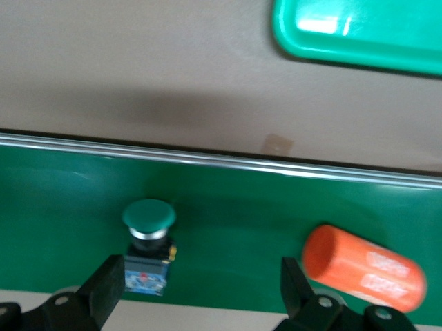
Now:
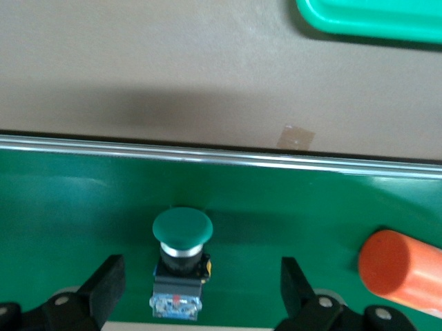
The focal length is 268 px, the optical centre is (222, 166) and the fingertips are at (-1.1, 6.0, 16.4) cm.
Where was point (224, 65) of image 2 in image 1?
[214, 81]
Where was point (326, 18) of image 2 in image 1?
[298, 46]
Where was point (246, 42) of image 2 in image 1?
[234, 62]
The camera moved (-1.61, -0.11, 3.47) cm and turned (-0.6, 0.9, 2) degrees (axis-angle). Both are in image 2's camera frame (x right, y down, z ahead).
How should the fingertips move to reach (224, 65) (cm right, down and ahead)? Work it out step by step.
In image 1: (214, 81)
Lens distortion: small
With the camera's turn undone = (214, 81) rotated by (0.6, -0.9, -2) degrees = (207, 78)
Shift in x = 207 − 224 = -17 px
Pixels from centre = 207 − 222 = -15 px
Depth = (focal length × move right − pixels from centre × move ahead) / shift = (268 × (-1.61) − (-15) × 3.47) / (-17) = (-431.48 − (-52.05)) / (-17) = -379.43 / (-17) = 22.3 cm
Right of the camera = (x − centre x) × depth / focal length = (224 − 222) × 22.3 / 268 = 0.2 cm
Down from the camera = (y − centre y) × depth / focal length = (65 − 166) × 22.3 / 268 = -8.4 cm
From the fingertips = (right, down, depth) − fingertips = (0.2, -8.4, 22.3) − (-1.1, 6.0, 16.4) = (1.3, -14.4, 5.9) cm
Between the fingers? no
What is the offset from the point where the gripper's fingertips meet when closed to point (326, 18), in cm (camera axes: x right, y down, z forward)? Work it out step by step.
In image 1: (298, 46)
Lens distortion: small
With the camera's turn undone = (298, 46) rotated by (0.6, -0.9, -2) degrees = (290, 41)
Shift in x = 290 − 326 = -36 px
Pixels from centre = 290 − 222 = 68 px
Depth = (focal length × move right − pixels from centre × move ahead) / shift = (268 × (-1.61) − 68 × 3.47) / (-36) = (-431.48 − 235.96) / (-36) = -667.44 / (-36) = 18.5 cm
Right of the camera = (x − centre x) × depth / focal length = (326 − 222) × 18.5 / 268 = 7.2 cm
Down from the camera = (y − centre y) × depth / focal length = (18 − 166) × 18.5 / 268 = -10.2 cm
From the fingertips = (right, down, depth) − fingertips = (7.2, -10.2, 18.5) − (-1.1, 6.0, 16.4) = (8.3, -16.2, 2.1) cm
Between the fingers? no
